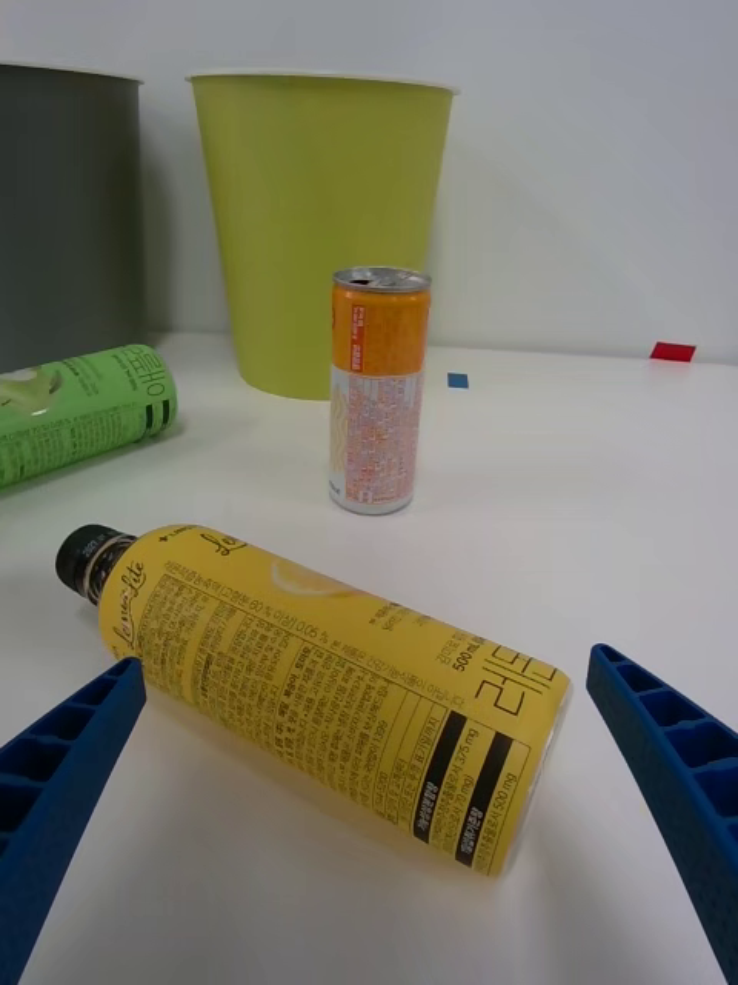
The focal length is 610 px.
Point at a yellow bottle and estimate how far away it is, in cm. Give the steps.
Pixel: (329, 694)
Endpoints: (267, 750), (335, 580)
Size in the image = √((335 − 267)² + (750 − 580)²) = 183 px
Physical size ≈ 5.9 cm
Depth = focal length × physical size / size in the image = 610 × 5.9 / 183 = 19.7 cm
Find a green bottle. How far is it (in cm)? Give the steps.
Pixel: (79, 408)
Endpoints: (61, 361), (94, 456)
Size in the image = √((94 − 61)² + (456 − 361)²) = 101 px
Physical size ≈ 6.2 cm
Depth = focal length × physical size / size in the image = 610 × 6.2 / 101 = 37.4 cm
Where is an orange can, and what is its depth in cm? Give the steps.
Pixel: (377, 393)
Endpoints: (376, 515), (381, 268)
Size in the image = √((381 − 376)² + (515 − 268)²) = 247 px
Physical size ≈ 13.8 cm
Depth = focal length × physical size / size in the image = 610 × 13.8 / 247 = 34.1 cm
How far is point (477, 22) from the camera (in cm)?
51.0
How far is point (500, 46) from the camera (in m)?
0.519
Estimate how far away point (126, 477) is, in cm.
38.5
